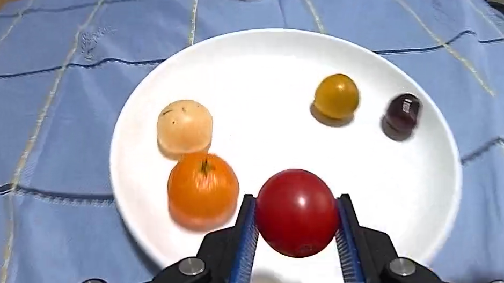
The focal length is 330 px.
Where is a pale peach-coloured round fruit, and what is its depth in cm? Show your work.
Pixel: (185, 122)
Endpoints: (156, 129), (212, 129)
Size in the image = 212 - 156 = 56 px
Real size ≈ 4.1 cm
Distance = focal length · real size / size in the image = 330 · 4.1 / 56 = 24.2 cm
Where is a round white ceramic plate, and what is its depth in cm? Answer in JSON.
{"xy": [256, 81], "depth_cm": 29.9}
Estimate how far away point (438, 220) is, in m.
0.197
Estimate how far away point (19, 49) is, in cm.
32.2
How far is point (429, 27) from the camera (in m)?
0.429
